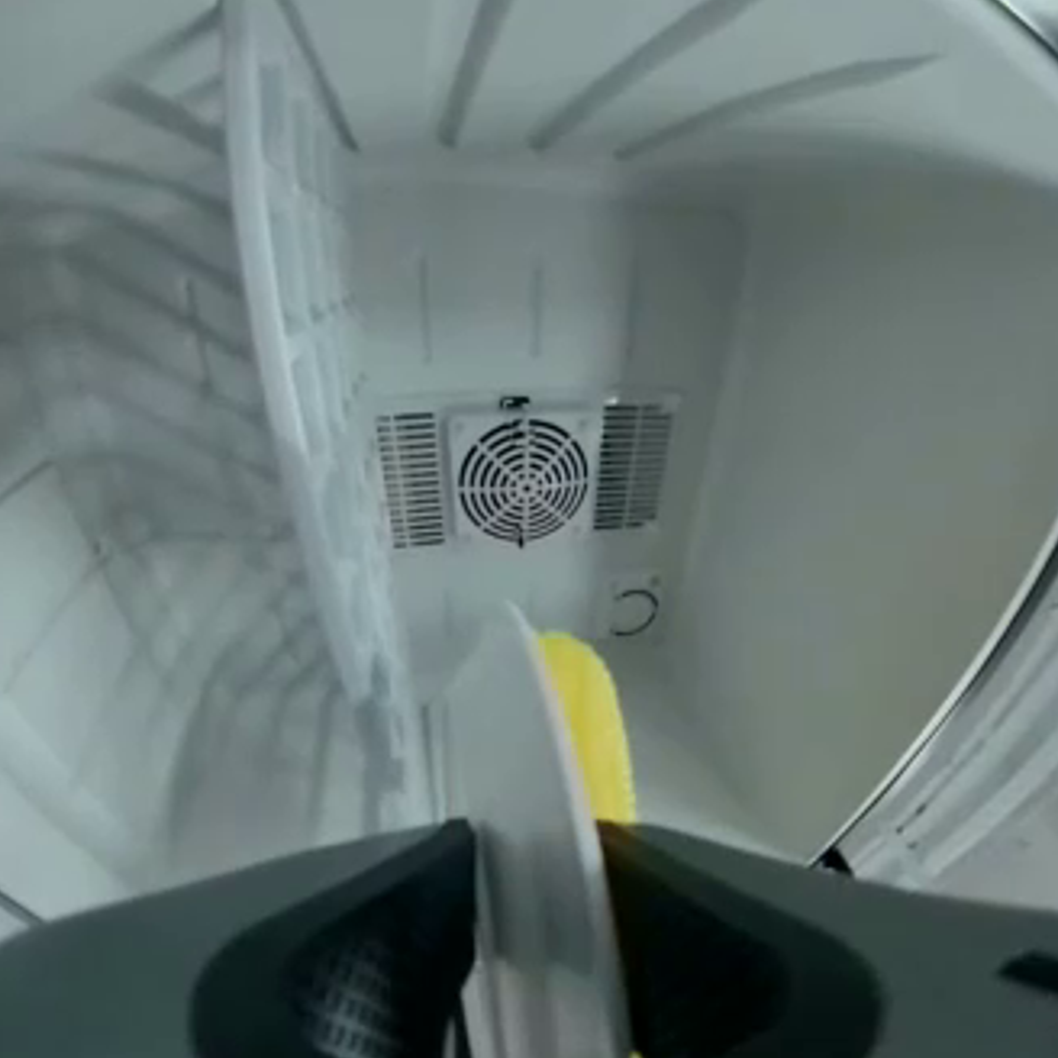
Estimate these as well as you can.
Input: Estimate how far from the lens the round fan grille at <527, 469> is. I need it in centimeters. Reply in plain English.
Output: The distance from the camera to the round fan grille at <527, 469> is 28.1 cm.
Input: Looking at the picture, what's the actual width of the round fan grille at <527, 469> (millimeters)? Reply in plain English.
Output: The breadth of the round fan grille at <527, 469> is about 77 mm.
